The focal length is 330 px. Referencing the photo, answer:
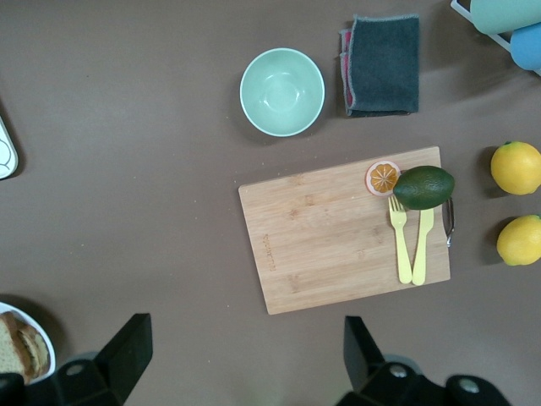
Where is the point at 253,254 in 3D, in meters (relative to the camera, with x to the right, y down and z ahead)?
(-0.034, 0.087, 0.573)

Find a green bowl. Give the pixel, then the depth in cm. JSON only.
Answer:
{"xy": [281, 90], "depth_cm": 50.0}

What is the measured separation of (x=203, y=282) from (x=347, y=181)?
30.7 cm

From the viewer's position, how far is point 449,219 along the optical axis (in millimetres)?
555

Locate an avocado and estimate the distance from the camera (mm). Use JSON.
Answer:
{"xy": [423, 187], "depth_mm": 476}

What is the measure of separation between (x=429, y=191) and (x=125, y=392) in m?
0.462

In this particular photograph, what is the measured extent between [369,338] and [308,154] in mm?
433

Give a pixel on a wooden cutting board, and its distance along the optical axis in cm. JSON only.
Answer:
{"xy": [338, 233], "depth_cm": 55.2}

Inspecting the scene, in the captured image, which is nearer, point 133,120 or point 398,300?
point 133,120

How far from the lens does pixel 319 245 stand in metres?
0.557

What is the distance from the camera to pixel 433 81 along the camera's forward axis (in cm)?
50.9

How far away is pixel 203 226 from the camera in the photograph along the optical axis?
0.563 meters

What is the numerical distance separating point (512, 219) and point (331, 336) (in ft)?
1.243

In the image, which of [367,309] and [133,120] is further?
[367,309]

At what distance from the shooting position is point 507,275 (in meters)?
0.582

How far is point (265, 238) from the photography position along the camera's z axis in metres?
0.555

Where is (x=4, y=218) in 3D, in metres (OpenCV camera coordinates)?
(-0.463, 0.025, 0.560)

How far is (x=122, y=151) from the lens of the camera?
0.535 m

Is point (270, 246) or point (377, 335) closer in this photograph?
point (270, 246)

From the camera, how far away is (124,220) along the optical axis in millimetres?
561
